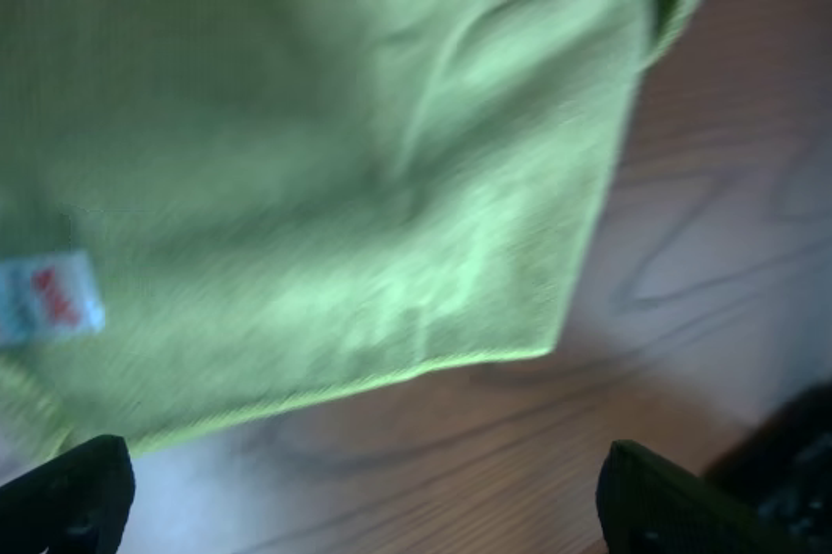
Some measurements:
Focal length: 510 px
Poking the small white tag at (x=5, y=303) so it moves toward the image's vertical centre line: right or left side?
Left.
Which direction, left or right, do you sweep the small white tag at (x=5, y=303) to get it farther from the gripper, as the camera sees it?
Left.
